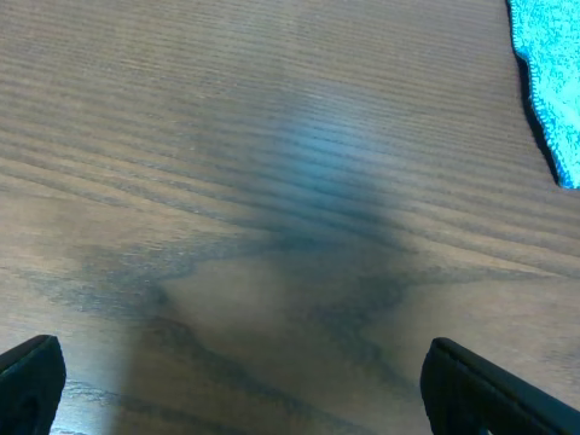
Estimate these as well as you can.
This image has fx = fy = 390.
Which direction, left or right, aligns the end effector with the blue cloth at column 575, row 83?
The blue cloth at column 575, row 83 lies to the gripper's right.
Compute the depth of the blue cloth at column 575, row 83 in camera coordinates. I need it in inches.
The scene depth at the blue cloth at column 575, row 83 is 8.6 inches.
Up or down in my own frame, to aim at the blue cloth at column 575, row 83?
Per the wrist feed, pointing the jaws at the blue cloth at column 575, row 83 needs a move up.
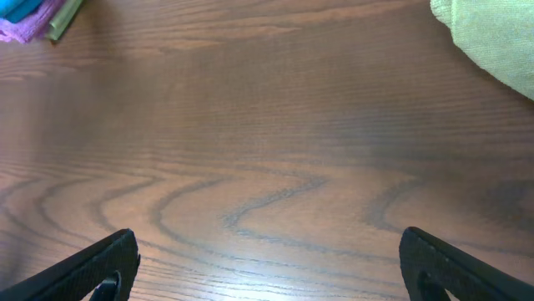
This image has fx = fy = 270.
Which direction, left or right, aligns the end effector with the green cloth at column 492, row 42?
The green cloth at column 492, row 42 lies to the gripper's right.
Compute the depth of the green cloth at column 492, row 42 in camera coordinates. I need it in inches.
The scene depth at the green cloth at column 492, row 42 is 8.9 inches.
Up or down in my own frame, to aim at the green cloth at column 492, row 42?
Per the wrist feed, pointing the jaws at the green cloth at column 492, row 42 needs a move up.
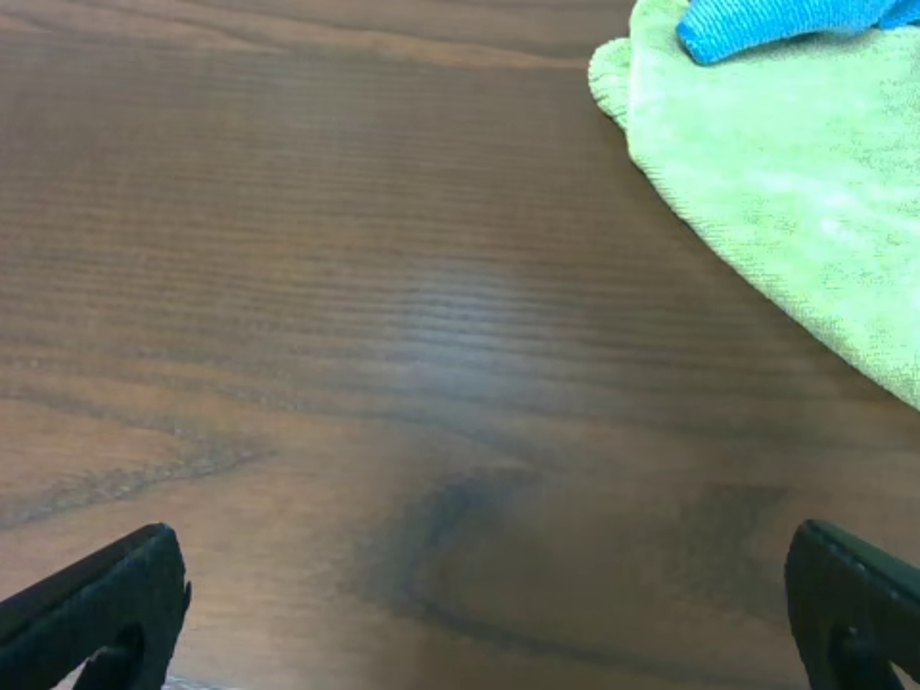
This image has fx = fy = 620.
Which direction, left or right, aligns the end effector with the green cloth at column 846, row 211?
The green cloth lies to the gripper's right.
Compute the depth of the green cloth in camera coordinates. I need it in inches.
The scene depth at the green cloth is 8.8 inches.
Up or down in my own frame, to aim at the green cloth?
Per the wrist feed, pointing the jaws at the green cloth needs a move up.
